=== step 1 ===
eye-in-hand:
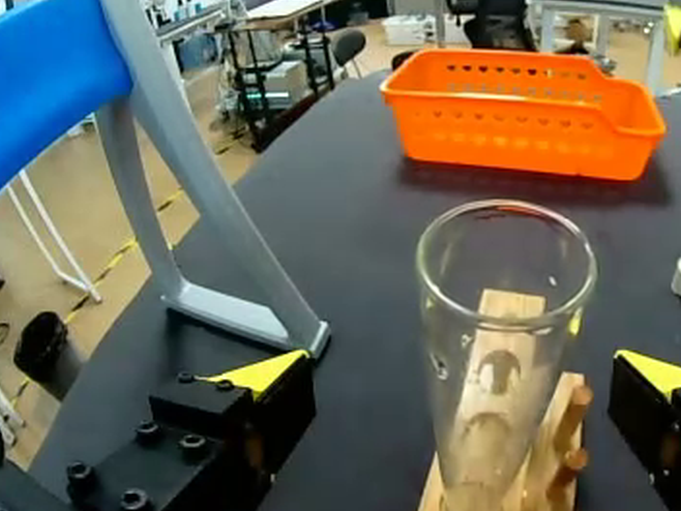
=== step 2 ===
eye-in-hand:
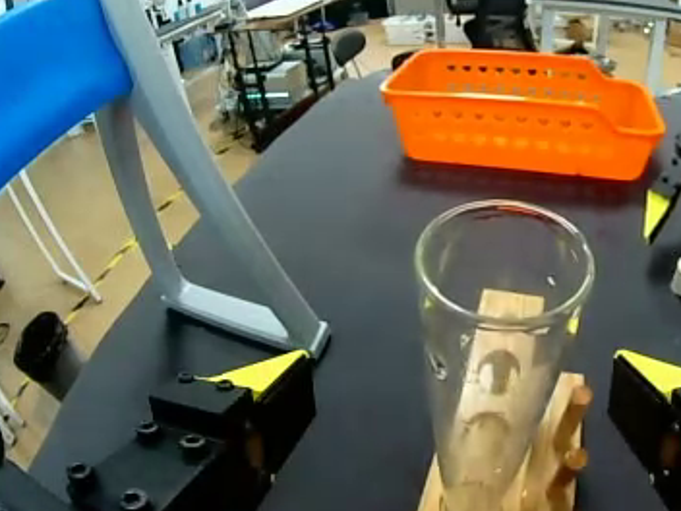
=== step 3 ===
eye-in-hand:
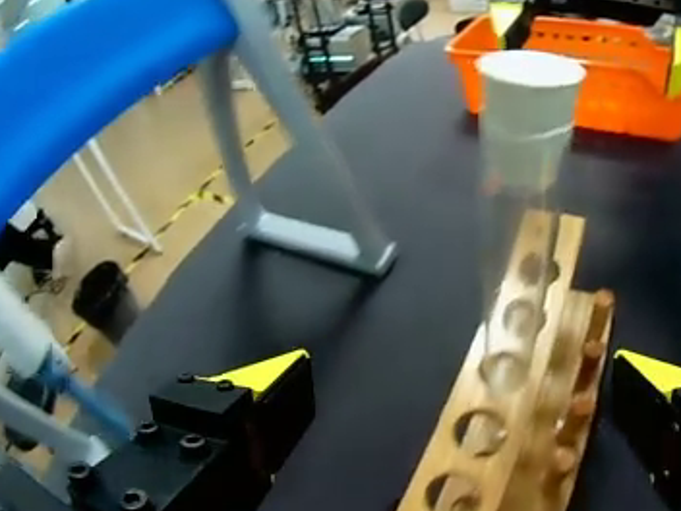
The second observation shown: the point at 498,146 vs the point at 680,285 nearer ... The point at 680,285
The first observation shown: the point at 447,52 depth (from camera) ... 46.3 centimeters
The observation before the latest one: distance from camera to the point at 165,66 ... 18.3 centimeters
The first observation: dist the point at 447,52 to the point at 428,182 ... 19.4 centimeters
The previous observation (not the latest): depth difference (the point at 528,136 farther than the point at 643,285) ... 9.9 centimeters
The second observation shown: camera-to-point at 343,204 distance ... 41.3 centimeters
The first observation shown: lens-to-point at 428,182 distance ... 40.8 centimeters
